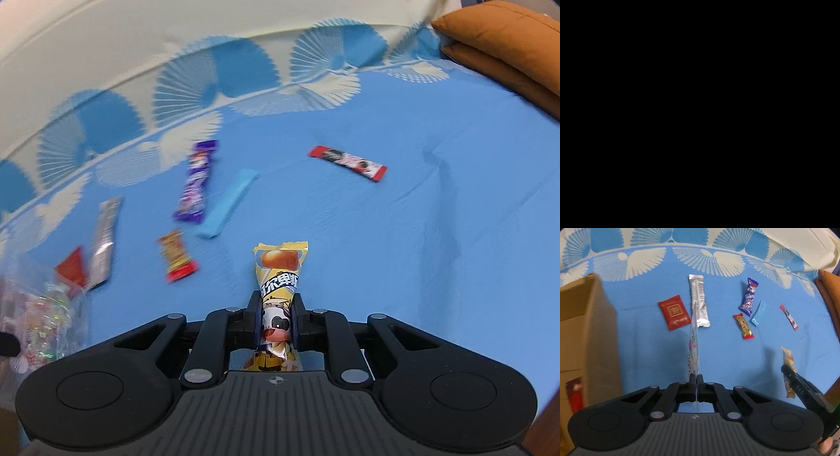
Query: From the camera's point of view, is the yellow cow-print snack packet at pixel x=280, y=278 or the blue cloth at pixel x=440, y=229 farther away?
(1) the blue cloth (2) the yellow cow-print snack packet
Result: (1) the blue cloth
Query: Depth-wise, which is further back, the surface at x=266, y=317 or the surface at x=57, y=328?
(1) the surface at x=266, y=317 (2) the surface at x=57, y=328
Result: (2) the surface at x=57, y=328
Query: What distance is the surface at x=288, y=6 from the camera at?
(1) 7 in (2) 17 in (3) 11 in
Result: (2) 17 in
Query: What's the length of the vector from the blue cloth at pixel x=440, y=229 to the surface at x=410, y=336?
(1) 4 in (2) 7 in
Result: (2) 7 in
